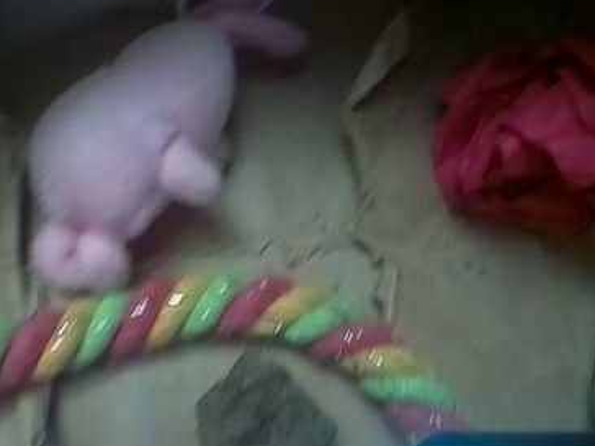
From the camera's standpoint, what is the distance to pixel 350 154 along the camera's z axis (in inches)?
6.86

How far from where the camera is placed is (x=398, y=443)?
0.154 m

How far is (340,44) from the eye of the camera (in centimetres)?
18.0

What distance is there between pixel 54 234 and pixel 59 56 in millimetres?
58

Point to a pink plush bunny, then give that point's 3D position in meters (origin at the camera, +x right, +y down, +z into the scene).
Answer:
(134,149), at (-0.038, -0.018, 0.127)

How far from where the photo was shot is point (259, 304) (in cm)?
14.6

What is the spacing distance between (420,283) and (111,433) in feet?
0.331

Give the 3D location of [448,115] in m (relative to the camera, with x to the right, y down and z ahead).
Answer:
(0.042, -0.030, 0.164)

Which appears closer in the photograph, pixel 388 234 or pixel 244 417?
pixel 244 417

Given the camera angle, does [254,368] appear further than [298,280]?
No

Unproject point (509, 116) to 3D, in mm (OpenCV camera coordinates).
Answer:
(50, -25, 142)

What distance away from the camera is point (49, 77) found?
0.515 ft

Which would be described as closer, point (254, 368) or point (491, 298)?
point (254, 368)

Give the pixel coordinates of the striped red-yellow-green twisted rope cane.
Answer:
[175, 324]

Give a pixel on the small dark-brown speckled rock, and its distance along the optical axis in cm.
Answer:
(263, 420), 13.1 cm

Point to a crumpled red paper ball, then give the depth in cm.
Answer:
(548, 138), 13.4 cm

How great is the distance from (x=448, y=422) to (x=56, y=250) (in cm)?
11.2

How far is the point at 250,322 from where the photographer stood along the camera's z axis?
0.146 m

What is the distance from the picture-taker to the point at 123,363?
145 millimetres

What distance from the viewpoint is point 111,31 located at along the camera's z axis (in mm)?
163

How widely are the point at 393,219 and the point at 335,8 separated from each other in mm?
68
